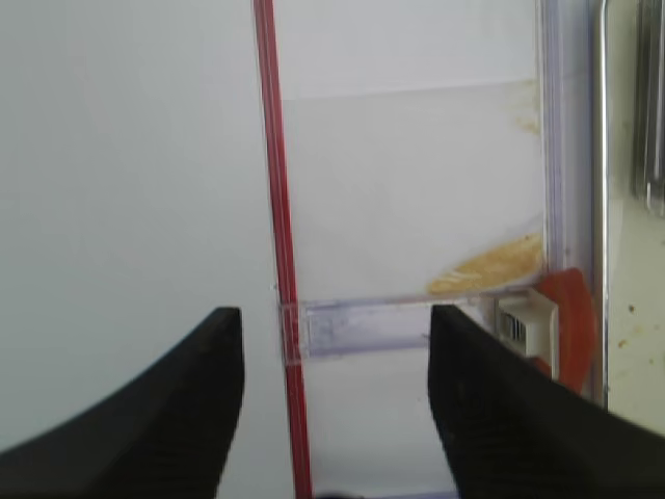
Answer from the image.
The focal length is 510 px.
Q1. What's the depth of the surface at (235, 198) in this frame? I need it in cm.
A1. 30.6 centimetres.

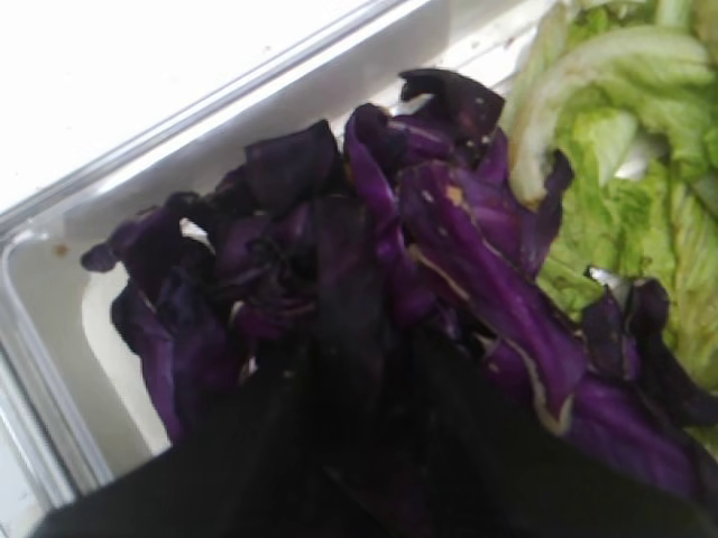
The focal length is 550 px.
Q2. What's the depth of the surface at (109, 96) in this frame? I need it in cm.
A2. 14.9 centimetres.

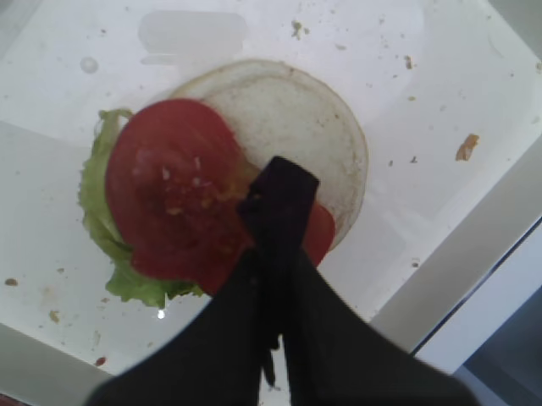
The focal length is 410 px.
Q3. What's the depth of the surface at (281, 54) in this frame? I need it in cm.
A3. 16.1 centimetres.

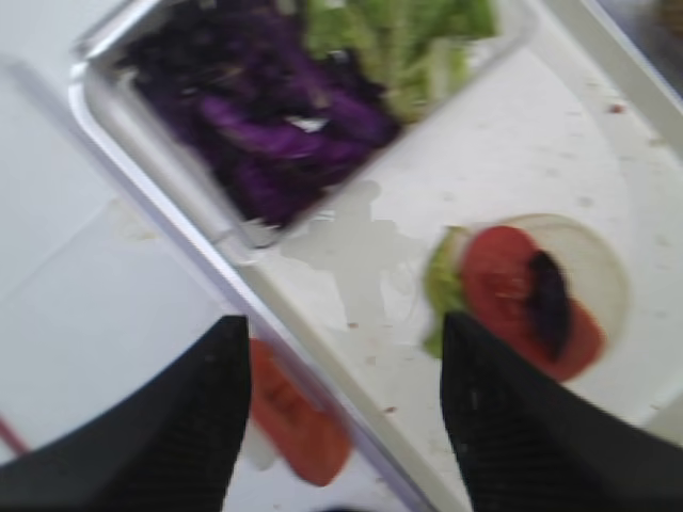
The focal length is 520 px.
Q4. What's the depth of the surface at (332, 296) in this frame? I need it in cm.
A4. 31.2 centimetres.

